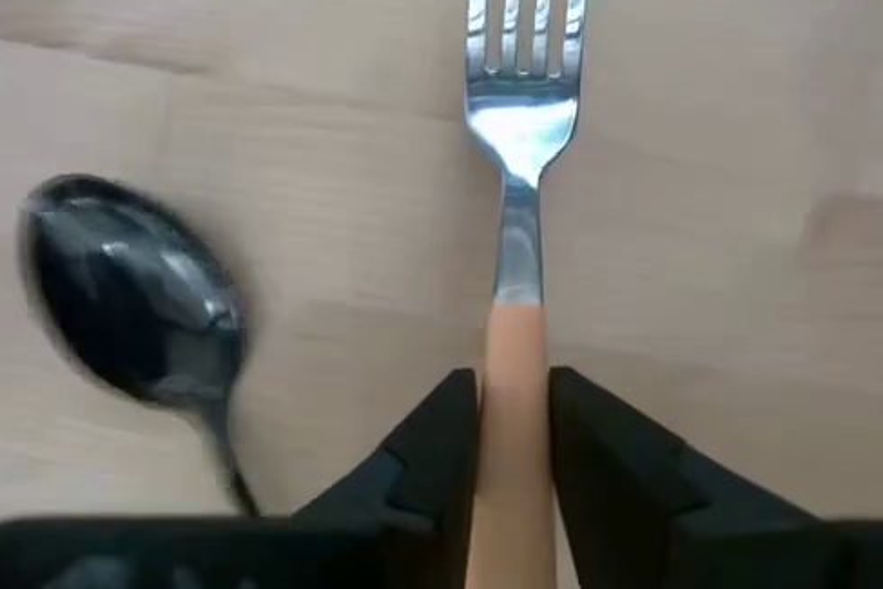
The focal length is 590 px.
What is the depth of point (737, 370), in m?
0.138
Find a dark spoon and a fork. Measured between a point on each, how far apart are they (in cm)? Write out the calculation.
Dark spoon: pixel (129, 285), depth ≈ 11.9 cm
Fork: pixel (521, 98), depth ≈ 12.3 cm
Offset across the image ≈ 8.9 cm
Depth offset = 12.3 - 11.9 = 0.4 cm
Distance = √(offset across the image² + depth offset²) = √(8.9² + 0.4²) = 8.9 cm
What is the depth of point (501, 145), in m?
0.122
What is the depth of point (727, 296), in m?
0.138
